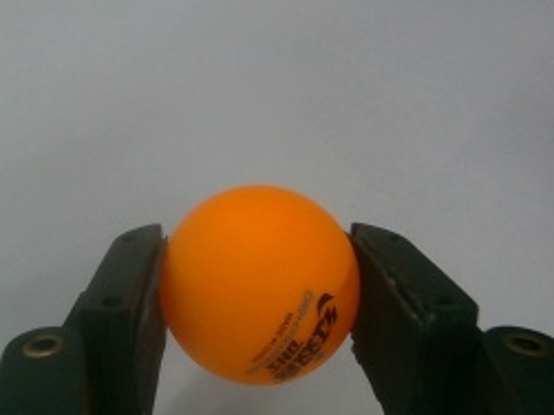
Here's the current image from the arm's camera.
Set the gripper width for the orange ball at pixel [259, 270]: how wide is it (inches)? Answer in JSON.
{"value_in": 1.3}
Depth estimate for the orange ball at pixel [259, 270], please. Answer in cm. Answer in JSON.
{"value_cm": 6.9}
